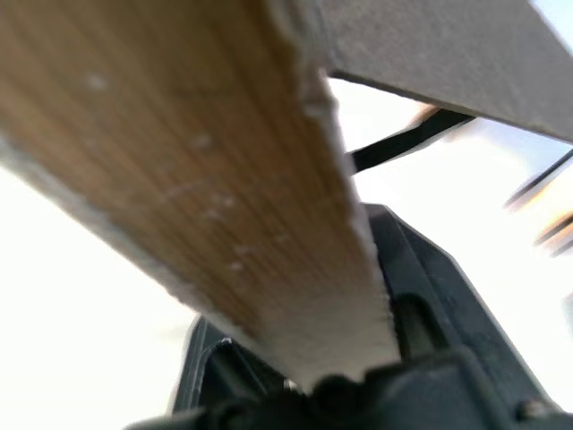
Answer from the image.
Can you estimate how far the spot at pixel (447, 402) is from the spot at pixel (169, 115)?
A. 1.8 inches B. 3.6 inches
A
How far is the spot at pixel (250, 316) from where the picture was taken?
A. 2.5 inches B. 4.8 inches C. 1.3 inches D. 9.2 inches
A
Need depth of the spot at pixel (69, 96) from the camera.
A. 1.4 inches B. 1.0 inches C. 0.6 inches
A
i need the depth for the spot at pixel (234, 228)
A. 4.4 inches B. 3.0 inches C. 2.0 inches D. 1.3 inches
C
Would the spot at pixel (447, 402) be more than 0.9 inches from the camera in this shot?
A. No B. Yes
B
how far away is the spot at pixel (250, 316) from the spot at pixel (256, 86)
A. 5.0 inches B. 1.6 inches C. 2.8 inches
B
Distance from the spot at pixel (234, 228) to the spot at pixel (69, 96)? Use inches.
1.0 inches
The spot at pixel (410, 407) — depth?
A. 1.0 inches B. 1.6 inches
B
